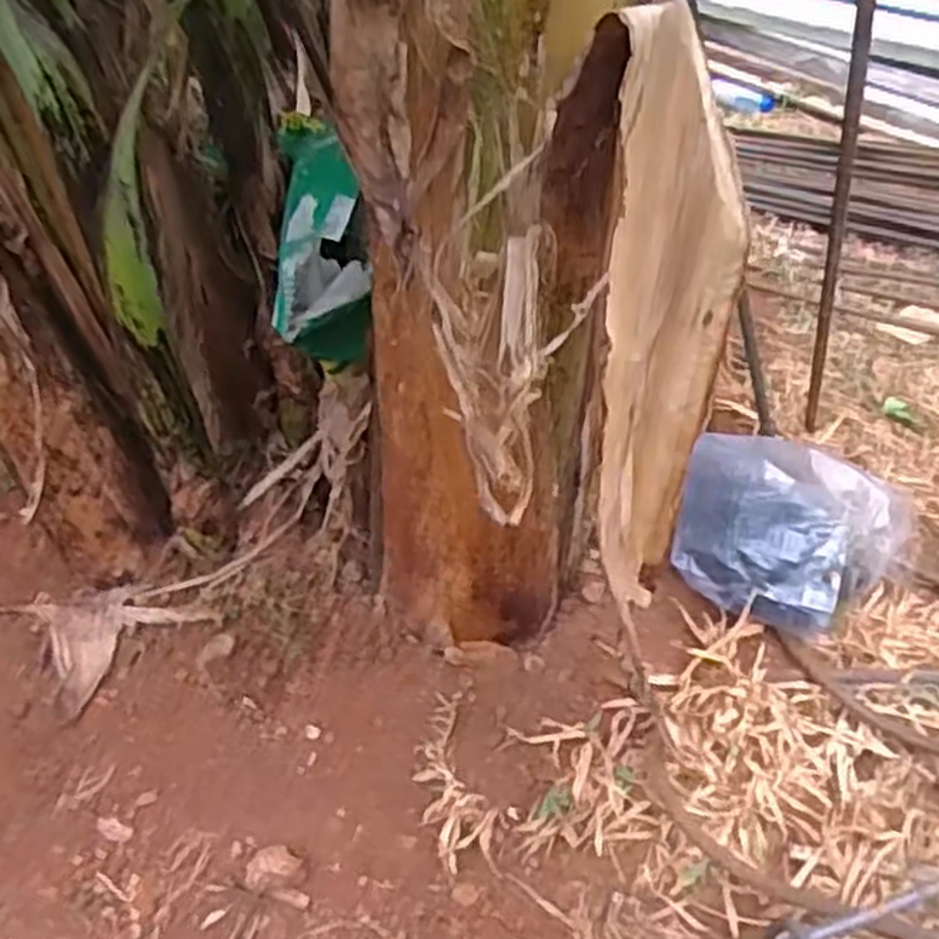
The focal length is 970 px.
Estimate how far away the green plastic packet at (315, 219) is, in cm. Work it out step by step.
Opposite edges: (326, 125), (320, 363)
True span ~ 20.6 cm
Span in the image = sqrt((326 - 320)**2 + (363 - 125)**2) = 238 px
Distance from the camera = focal length * true span / span in the image = 970 * 20.6 / 238 = 84.0 cm
